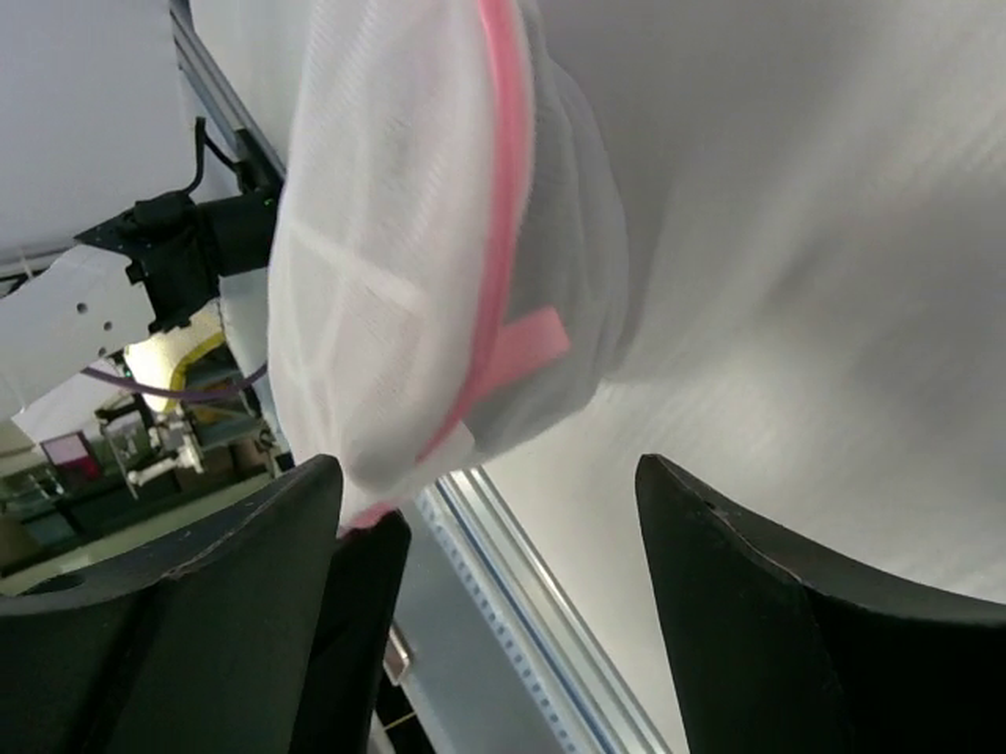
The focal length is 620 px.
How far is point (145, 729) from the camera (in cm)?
6.7
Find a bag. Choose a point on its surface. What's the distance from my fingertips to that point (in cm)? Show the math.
Where the fingertips would meet: at (487, 466), depth ≈ 14.9 cm
Bag: at (448, 274), depth ≈ 12.5 cm
Ahead = object depth - fingertip depth = 12.5 - 14.9 = -2.4 cm
Right of the fingertips ≈ -0.7 cm
Down from the fingertips ≈ -4.2 cm
Total distance = sqrt(ahead^2 + right^2 + down^2) = sqrt((-2.4)^2 + (-0.7)^2 + (-4.2)^2) = 4.9 cm
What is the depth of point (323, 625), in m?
0.19
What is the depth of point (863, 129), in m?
0.14
